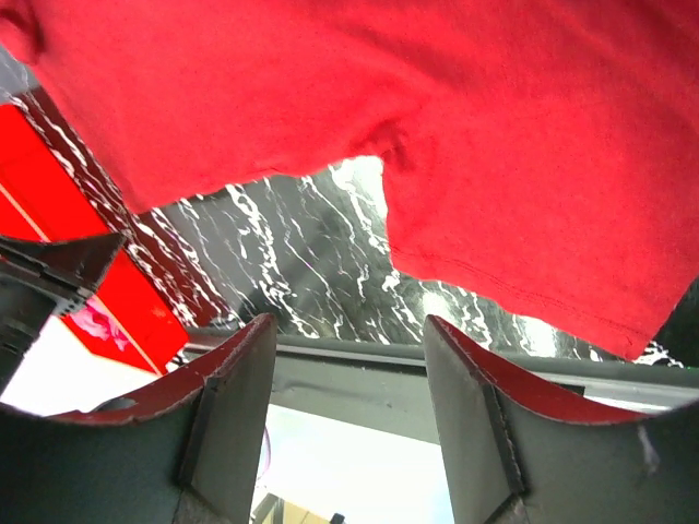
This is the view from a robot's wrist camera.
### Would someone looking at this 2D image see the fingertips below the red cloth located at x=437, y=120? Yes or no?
Yes.

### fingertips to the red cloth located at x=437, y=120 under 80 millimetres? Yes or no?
No.

